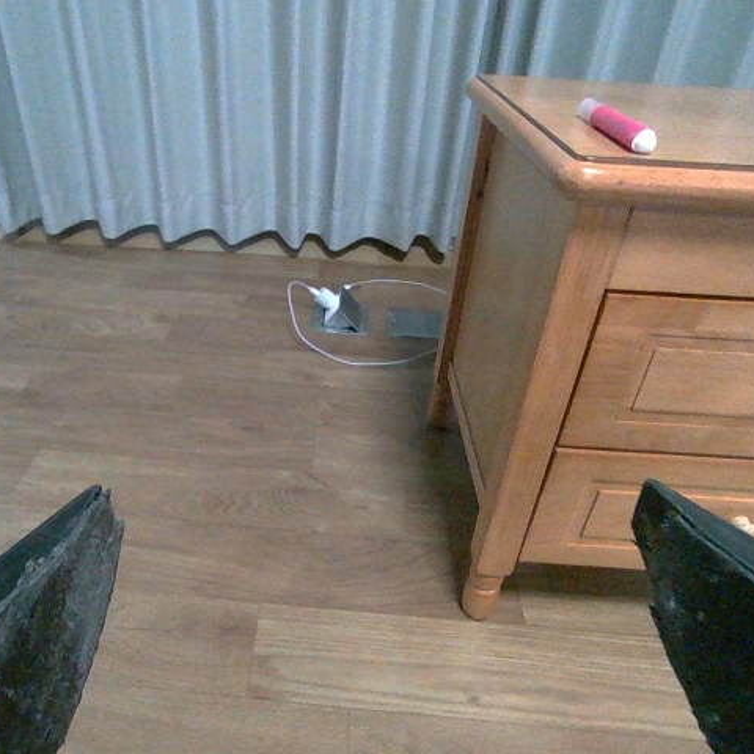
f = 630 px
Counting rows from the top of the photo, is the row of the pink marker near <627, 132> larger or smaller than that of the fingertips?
The row number is smaller for the pink marker near <627, 132>.
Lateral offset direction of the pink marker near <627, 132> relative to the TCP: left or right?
My answer: right.
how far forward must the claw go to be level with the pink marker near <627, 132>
Still 38.0 cm.
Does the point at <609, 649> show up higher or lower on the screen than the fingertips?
The point at <609, 649> is lower in the shot.
